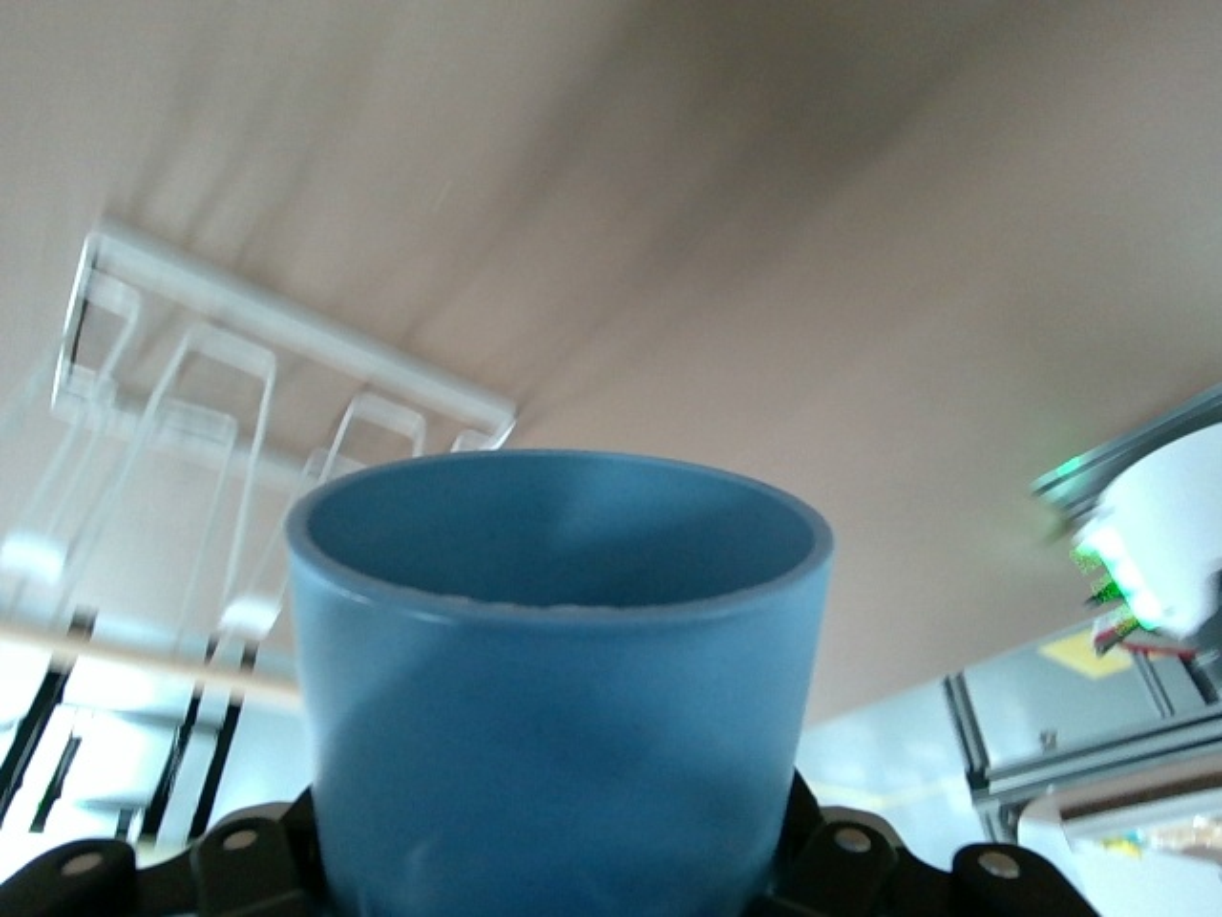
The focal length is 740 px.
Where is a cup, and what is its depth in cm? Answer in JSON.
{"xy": [556, 669], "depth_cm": 7.7}
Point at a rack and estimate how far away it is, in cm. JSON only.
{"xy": [247, 411], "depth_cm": 43.7}
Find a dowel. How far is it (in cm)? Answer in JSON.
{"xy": [134, 656], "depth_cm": 31.5}
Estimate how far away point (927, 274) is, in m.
0.371
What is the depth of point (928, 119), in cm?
30.7
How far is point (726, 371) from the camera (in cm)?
42.3
